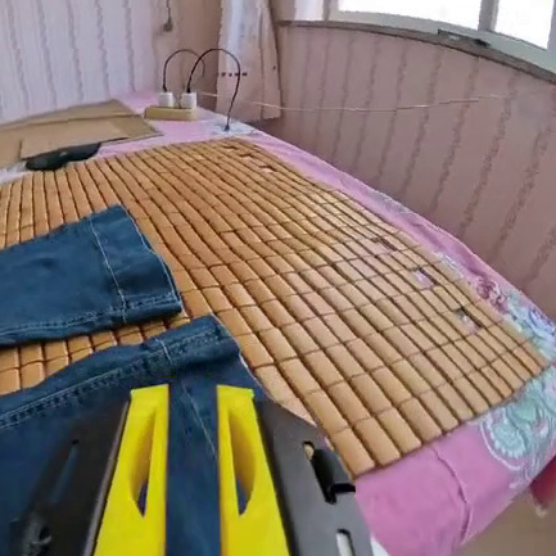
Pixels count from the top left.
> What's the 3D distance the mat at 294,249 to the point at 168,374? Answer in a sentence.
The straight-line distance between the mat at 294,249 and the point at 168,374 is 26.7cm.
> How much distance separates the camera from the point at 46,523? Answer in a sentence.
The depth of the point at 46,523 is 5.0cm.
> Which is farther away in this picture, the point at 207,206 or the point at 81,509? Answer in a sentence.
Given the point at 207,206 and the point at 81,509, the farther one from the lens is the point at 207,206.
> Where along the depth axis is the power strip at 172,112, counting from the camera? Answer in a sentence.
Seen from the camera, the power strip at 172,112 lies at a depth of 112.8cm.
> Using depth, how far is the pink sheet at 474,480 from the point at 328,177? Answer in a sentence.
The pink sheet at 474,480 and the point at 328,177 are 61.0cm apart.
